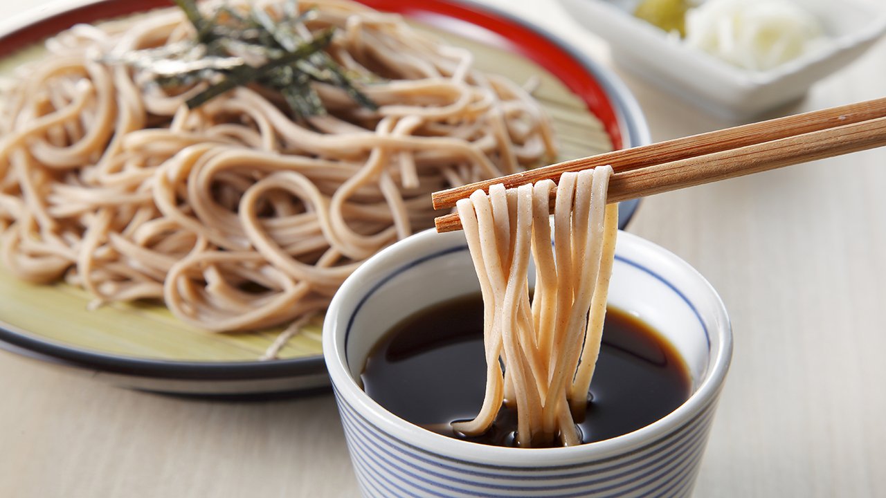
### From the camera, how far is the white ceramic cup at <522, 468>?
A. 35.8 centimetres
B. 22.3 centimetres
B.

### ok so the green seaweed garnish at <261, 70> and the dark dipping sauce at <456, 374>, which one is further away from the camera in this shot
A. the green seaweed garnish
B. the dark dipping sauce
A.

### what is distance of pixel <192, 205> to the camera
A. 82.0 centimetres
B. 37.9 centimetres
B.

### Let me check the distance from the white ceramic cup at <522, 468> to the green seaweed garnish at <261, 70>.
A. 4.8 centimetres
B. 21.4 centimetres
C. 10.1 centimetres
B.

### Estimate depth: pixel <569, 274>.
A. 24.6 centimetres
B. 49.7 centimetres
C. 35.0 centimetres
A.

### Tell me the distance from the camera to pixel <167, 162>.
A. 21.3 centimetres
B. 37.9 centimetres
B.

### Find the depth of pixel <224, 216>.
A. 61.1 centimetres
B. 38.6 centimetres
C. 24.4 centimetres
D. 96.9 centimetres
B.

### How far is the dark dipping sauce at <456, 374> away from pixel <192, 205>?
A. 26.2 centimetres
B. 7.1 centimetres
C. 13.6 centimetres
C.

